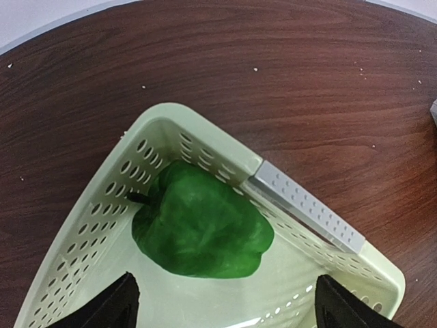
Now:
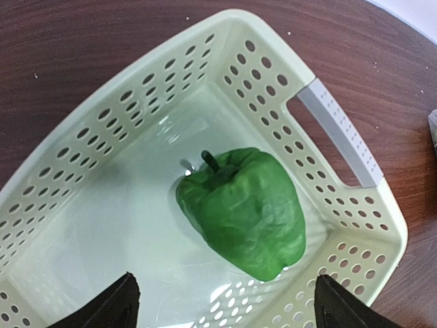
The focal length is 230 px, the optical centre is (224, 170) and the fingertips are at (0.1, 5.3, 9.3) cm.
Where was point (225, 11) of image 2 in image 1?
[149, 110]
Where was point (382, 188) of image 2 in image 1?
[365, 252]
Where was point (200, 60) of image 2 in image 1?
[145, 159]
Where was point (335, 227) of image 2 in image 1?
[333, 268]
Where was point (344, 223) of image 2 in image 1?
[341, 268]
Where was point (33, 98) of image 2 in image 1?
[26, 201]
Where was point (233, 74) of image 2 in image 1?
[187, 155]
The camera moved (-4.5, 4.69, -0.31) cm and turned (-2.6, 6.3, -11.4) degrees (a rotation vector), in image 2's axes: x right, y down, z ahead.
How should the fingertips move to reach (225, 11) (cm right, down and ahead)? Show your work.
In image 1: (149, 110)
Lens distortion: significant, but it mostly cancels in the depth
Corrected for the turn = (149, 110) rotated by (2.6, -6.3, 11.4) degrees = (134, 79)
Parallax in x = 134 - 225 = -91 px
Pixels from centre = 134 - 224 = -90 px
Depth = (focal length * move right - pixels from centre * move ahead) / parallax = (230 * (-4.5) - (-90) * (-0.31)) / (-91) = (-1035 - 27.9) / (-91) = -1062.9 / (-91) = 11.7 cm
Right of the camera ~ 0.1 cm
Down from the camera ~ -9.6 cm
Offset = (right, down, depth) - fingertips = (0.1, -9.6, 11.7) - (0.1, 5.3, 9.3) = (0.0, -14.9, 2.4) cm
Is that point where the fingertips would close? no
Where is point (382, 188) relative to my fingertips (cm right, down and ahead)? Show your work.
In image 1: (365, 252)
Lens distortion: too large to triangulate
Depth by eye ~ 12.7 cm
Right of the camera ~ 10.5 cm
Down from the camera ~ 1.2 cm
Offset = (right, down, depth) - fingertips = (10.5, 1.2, 12.7) - (0.1, 5.3, 9.3) = (10.4, -4.1, 3.4) cm
Is that point where the fingertips would close? no
